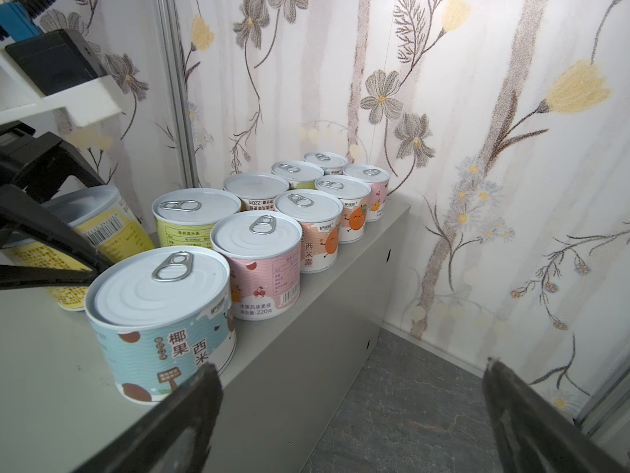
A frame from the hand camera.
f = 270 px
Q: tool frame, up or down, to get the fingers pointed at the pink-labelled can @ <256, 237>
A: Down.
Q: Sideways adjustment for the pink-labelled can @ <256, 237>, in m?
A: 0.079 m to the left.
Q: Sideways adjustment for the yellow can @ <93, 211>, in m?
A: 0.190 m to the left.
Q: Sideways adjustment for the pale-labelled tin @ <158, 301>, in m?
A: 0.111 m to the left.
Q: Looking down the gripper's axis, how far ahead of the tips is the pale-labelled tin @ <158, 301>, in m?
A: 0.061 m.
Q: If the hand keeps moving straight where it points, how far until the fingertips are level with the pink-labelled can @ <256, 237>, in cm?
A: 14.0 cm.
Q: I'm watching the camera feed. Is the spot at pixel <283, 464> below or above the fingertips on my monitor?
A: Below.
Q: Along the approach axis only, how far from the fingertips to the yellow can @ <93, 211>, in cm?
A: 12.2 cm.
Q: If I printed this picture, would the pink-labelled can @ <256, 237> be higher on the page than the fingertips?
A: Yes.
